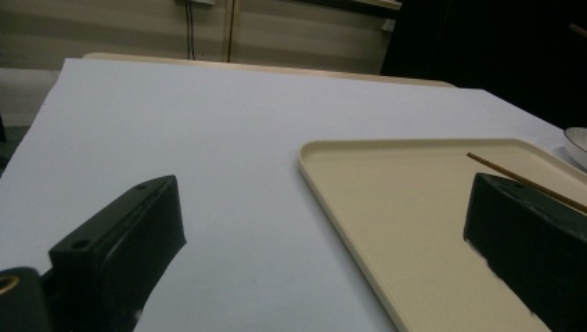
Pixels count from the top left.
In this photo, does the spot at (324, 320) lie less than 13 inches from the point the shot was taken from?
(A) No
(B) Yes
(B) Yes
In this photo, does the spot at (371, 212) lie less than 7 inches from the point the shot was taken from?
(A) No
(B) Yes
(A) No
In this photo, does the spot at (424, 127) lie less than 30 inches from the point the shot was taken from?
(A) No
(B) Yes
(B) Yes
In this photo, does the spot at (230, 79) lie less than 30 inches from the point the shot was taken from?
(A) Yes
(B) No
(A) Yes
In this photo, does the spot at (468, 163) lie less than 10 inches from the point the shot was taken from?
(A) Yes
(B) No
(B) No
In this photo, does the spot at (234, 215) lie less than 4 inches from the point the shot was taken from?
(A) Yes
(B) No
(B) No
